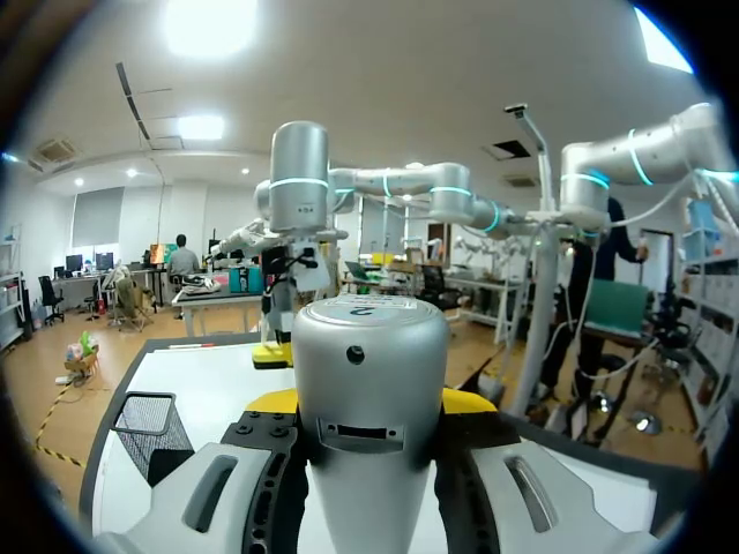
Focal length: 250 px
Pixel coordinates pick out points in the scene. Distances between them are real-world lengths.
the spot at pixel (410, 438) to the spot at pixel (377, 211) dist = 526.7 centimeters
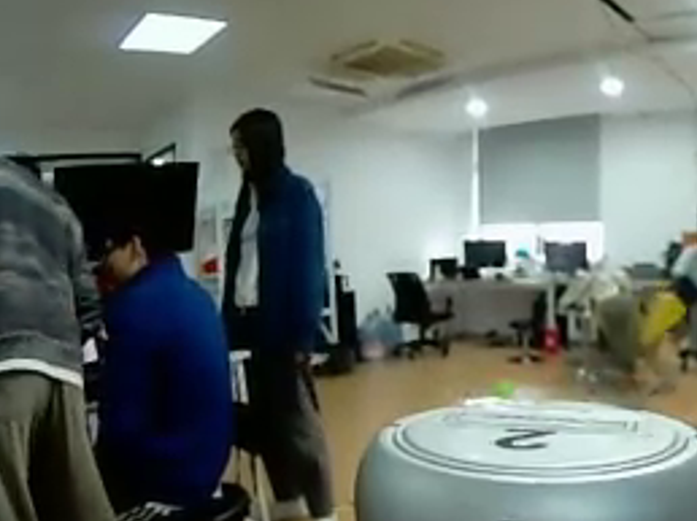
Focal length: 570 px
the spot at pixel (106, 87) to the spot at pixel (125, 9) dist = 142.0 centimeters
